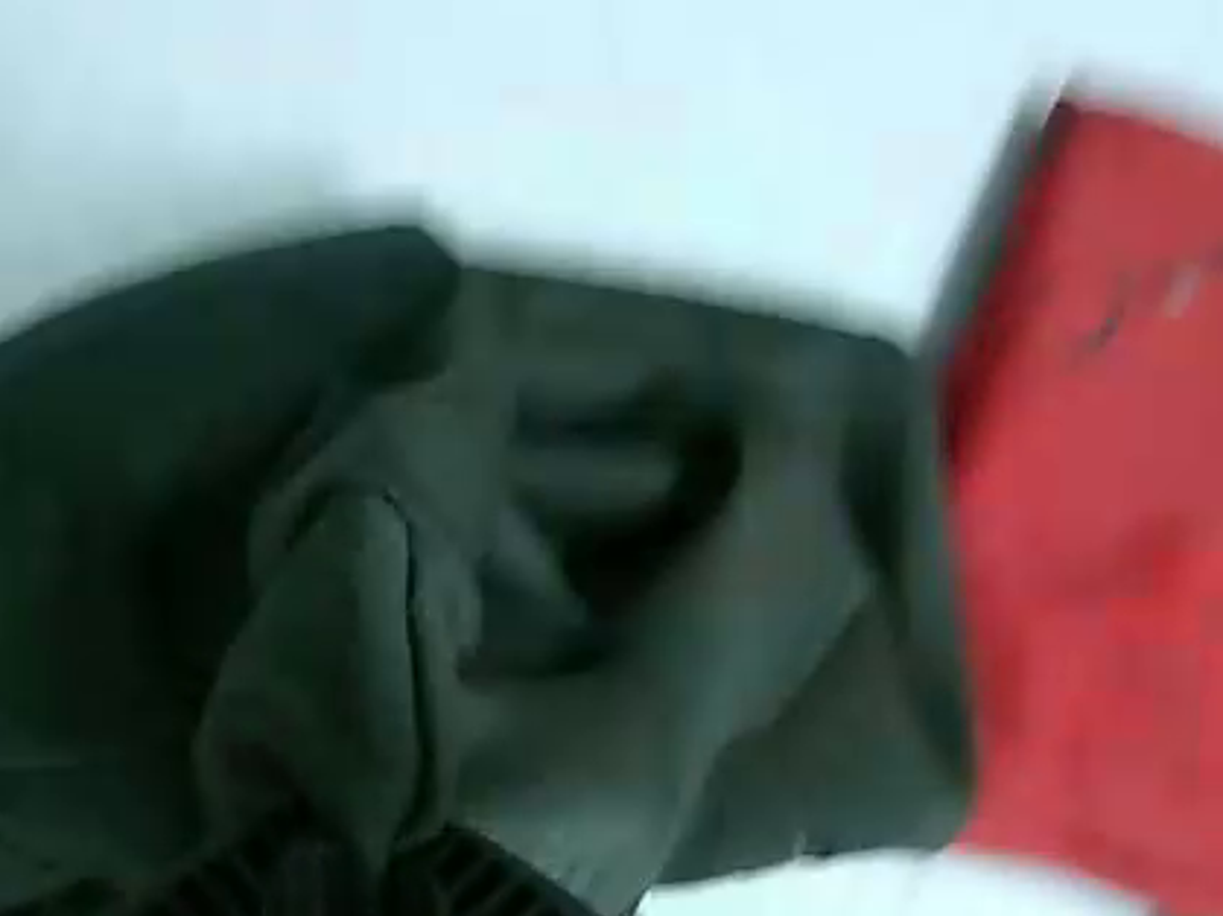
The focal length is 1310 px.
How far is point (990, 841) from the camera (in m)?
0.234
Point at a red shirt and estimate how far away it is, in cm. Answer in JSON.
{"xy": [1154, 532], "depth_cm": 23.2}
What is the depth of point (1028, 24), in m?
0.258
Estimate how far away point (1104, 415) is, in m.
0.235
